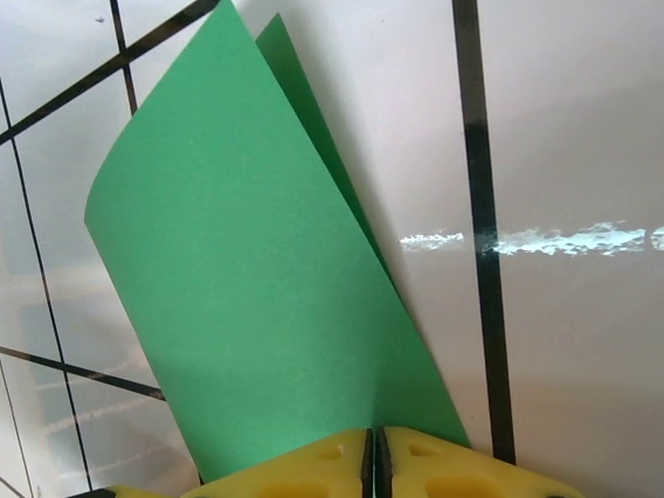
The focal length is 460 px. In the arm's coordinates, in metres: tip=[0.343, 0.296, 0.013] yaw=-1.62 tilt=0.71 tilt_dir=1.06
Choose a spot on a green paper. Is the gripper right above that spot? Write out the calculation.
Green paper: pixel (281, 340)
Spot straight below the gripper: (383, 447)
Offset right in the picture ≈ -0.024 m
Offset up in the picture ≈ 0.020 m
Picture right, in the arm's axes = (cos(yaw), sin(yaw)) = (cos(-1.62), sin(-1.62)) = (-0.049, -0.999)
Picture up, in the arm's axes = (-sin(yaw), cos(yaw)) = (0.999, -0.049)
Move = offset right × picture right + offset up × picture up = -0.024 × (-0.049, -0.999) + 0.020 × (0.999, -0.049) = (0.021, 0.023) m
Target = tip + move = (0.343, 0.296) + (0.021, 0.023) = (0.364, 0.319) m
Length of the move = √(0.021² + 0.023²) = 0.031 m
Lined up (within 0.02 m)? 0.031 ≥ 0.02, so no
